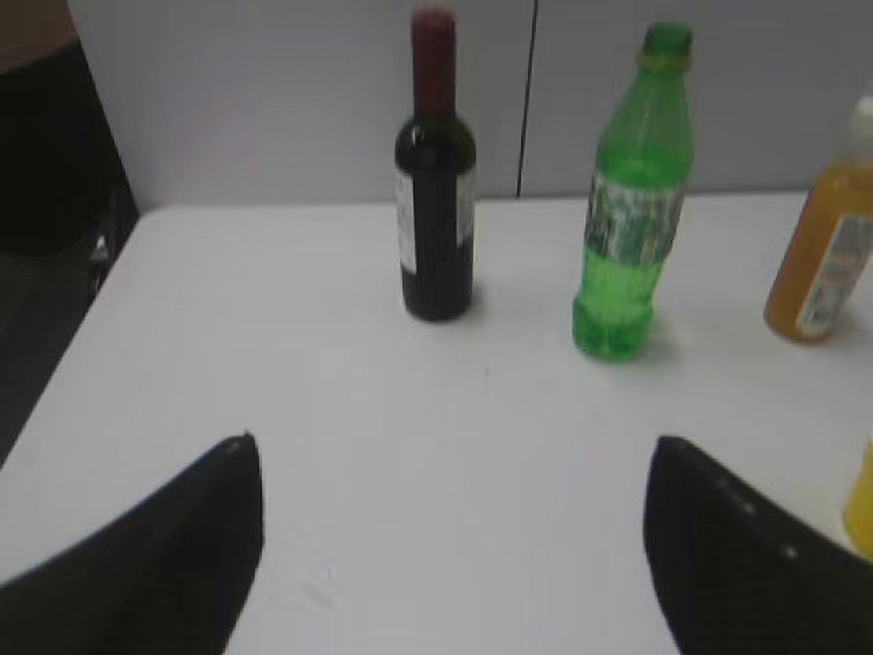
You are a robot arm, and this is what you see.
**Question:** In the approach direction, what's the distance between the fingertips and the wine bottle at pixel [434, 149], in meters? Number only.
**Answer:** 0.364

